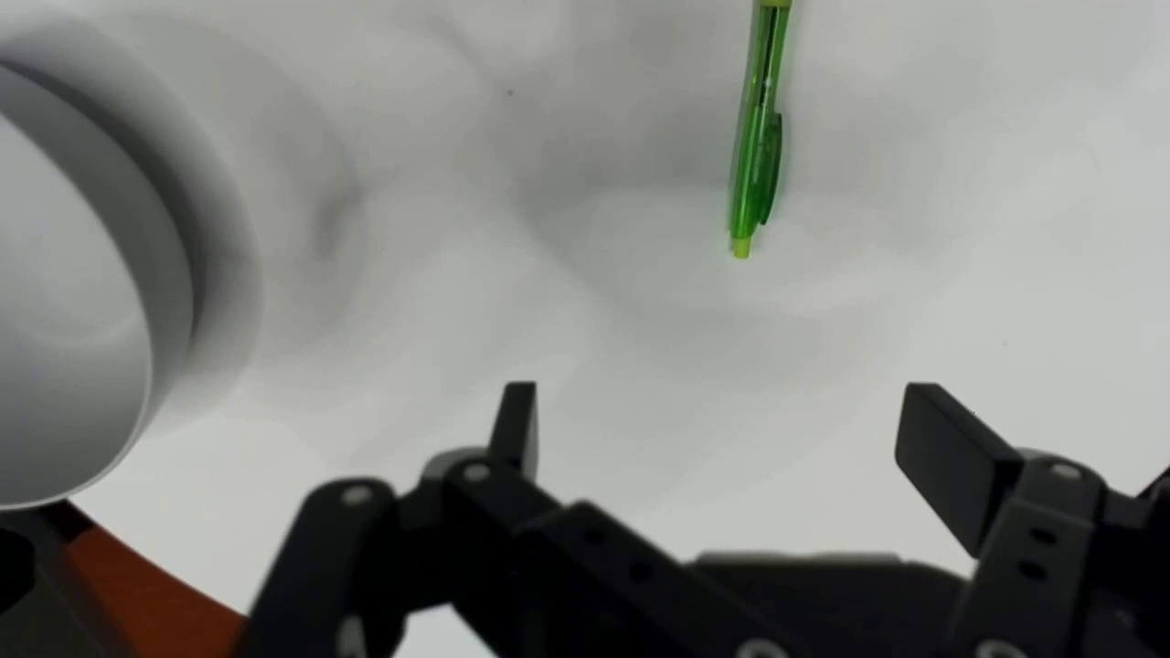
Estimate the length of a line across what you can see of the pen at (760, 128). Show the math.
True size ≈ 1.6 cm
Edge pixels: (738, 126), (782, 131)
Size in the image = √((782 − 738)² + (131 − 126)²) = 44 px
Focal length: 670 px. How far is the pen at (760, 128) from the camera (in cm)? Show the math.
Depth = focal length × true size ÷ size in the image = 670 × 1.6 ÷ 44 = 24.4 cm
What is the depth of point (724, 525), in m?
0.33
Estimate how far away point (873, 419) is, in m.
0.30
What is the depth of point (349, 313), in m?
0.28
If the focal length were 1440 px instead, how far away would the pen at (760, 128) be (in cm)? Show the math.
Depth = focal length × true size ÷ size in the image = 1440 × 1.6 ÷ 44 = 52.4 cm
